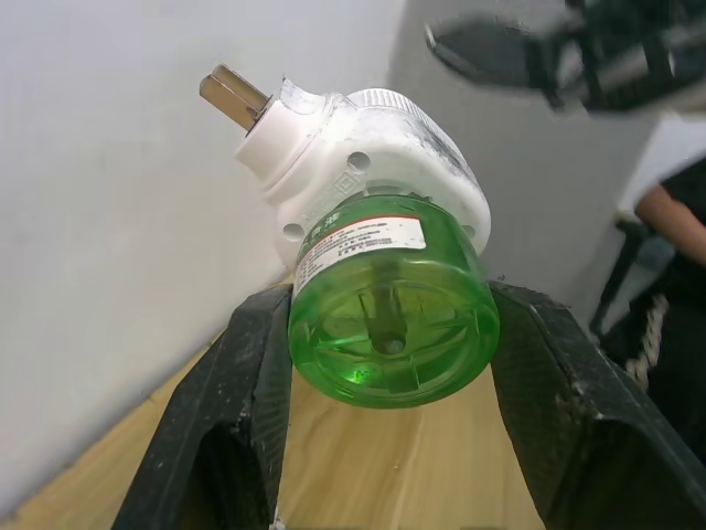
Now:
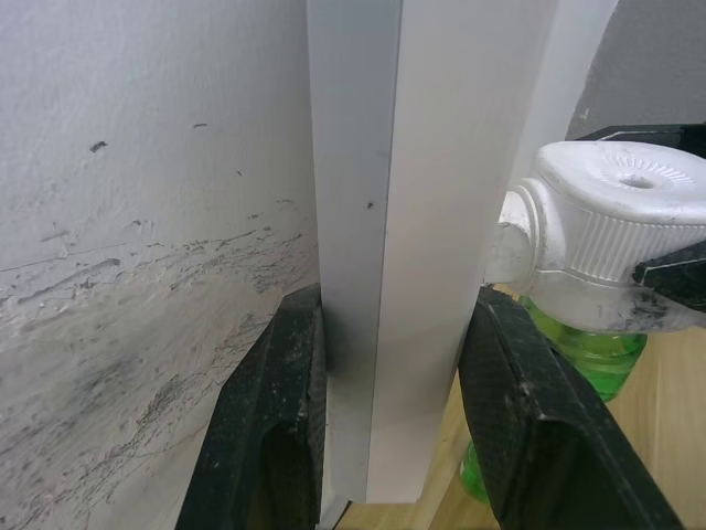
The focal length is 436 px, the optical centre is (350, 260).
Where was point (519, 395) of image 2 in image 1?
on the gripper
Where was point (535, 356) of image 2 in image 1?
on the gripper
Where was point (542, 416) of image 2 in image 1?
on the gripper
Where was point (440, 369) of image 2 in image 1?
moved
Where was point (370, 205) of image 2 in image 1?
moved
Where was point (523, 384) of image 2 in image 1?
on the gripper
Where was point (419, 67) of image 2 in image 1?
out of view
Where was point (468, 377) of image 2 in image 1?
on the gripper
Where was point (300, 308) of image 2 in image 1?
on the gripper
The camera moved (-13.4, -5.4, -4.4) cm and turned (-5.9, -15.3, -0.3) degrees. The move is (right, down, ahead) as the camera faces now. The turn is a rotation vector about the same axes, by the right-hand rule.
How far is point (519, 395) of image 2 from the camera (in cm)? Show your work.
Match in image 1: it moves with the camera, so can't triangulate
Depth by eye ≈ 6.2 cm
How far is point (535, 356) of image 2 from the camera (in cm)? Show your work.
Match in image 1: it moves with the camera, so can't triangulate
Depth by eye ≈ 6.6 cm
